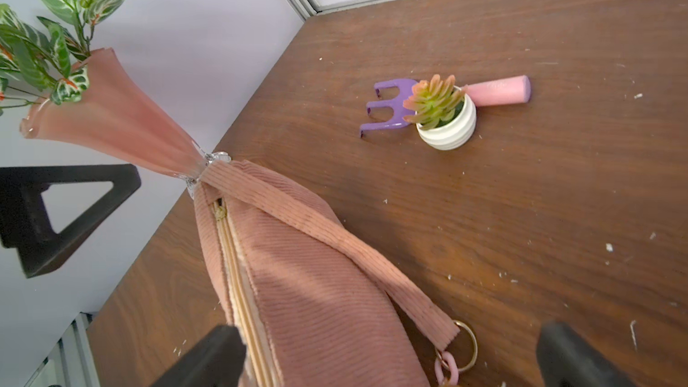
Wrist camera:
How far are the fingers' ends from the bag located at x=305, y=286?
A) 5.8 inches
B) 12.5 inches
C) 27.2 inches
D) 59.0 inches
A
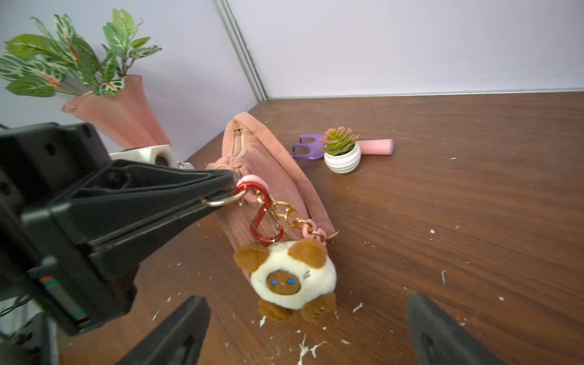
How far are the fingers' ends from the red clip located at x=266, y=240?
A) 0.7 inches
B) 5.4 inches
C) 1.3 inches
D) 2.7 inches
D
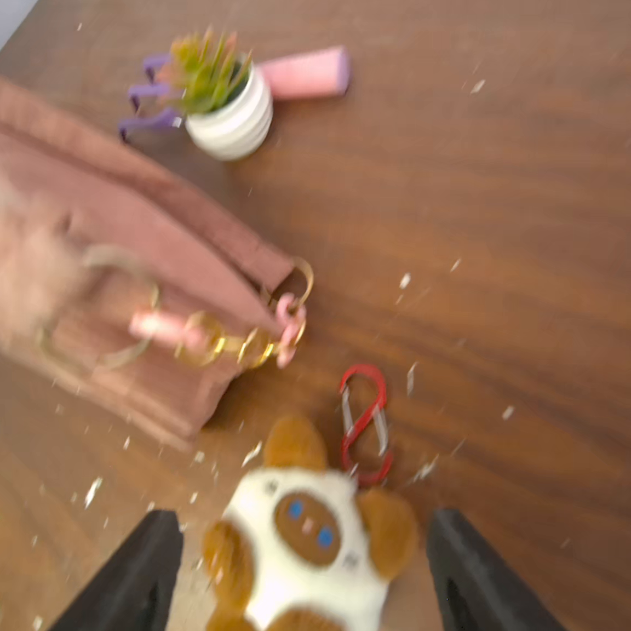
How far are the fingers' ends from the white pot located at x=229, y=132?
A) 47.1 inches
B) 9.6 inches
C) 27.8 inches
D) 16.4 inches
B
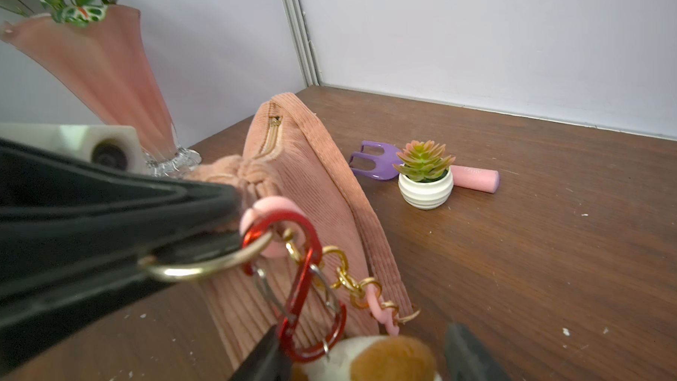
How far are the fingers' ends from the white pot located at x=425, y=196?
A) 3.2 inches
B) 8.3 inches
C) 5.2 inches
B
